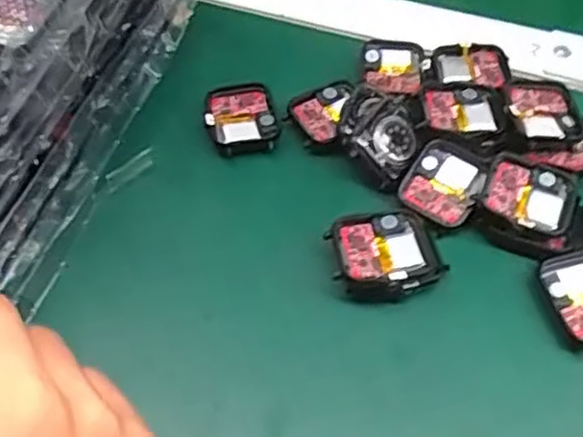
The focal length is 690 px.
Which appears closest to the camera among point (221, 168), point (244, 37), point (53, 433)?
point (53, 433)

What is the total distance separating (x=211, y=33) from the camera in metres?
0.41

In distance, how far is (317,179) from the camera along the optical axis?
0.36 meters

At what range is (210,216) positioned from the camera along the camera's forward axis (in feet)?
1.17

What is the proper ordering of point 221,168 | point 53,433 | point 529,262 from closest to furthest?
point 53,433, point 529,262, point 221,168

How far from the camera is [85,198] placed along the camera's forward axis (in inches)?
13.62

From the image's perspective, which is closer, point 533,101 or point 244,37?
point 533,101

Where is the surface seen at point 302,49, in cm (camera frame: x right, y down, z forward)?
(0.6, -10.1, 40.5)

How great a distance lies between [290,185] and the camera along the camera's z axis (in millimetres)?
360

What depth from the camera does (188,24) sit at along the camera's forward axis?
407mm

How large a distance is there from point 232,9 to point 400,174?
0.17 meters

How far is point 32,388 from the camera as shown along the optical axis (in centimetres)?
19.1

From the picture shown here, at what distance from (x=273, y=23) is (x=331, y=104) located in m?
0.08

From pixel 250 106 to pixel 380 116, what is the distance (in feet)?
0.24

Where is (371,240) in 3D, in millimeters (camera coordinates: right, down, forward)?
(37, 10, 321)

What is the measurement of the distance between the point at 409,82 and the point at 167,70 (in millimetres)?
137

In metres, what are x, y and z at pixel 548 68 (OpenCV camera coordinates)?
(0.151, -0.088, 0.401)

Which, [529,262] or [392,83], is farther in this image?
[392,83]

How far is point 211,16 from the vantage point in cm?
42.7

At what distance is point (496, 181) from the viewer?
0.33 m

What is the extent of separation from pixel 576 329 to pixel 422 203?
0.300 feet

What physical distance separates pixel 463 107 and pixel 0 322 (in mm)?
255
